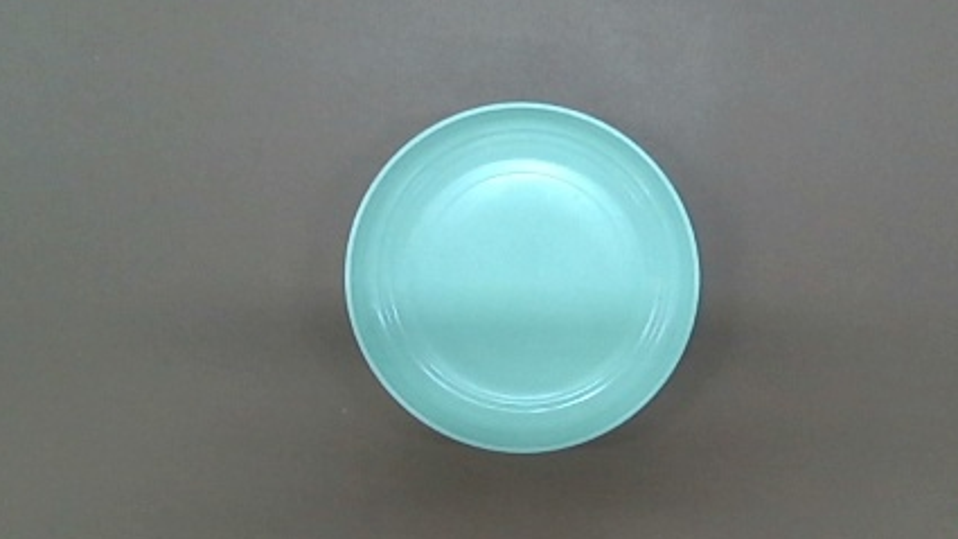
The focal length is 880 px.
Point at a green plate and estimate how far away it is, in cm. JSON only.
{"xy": [521, 264], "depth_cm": 50.7}
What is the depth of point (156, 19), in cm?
49.4
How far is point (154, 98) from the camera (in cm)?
49.9
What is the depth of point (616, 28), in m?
0.497
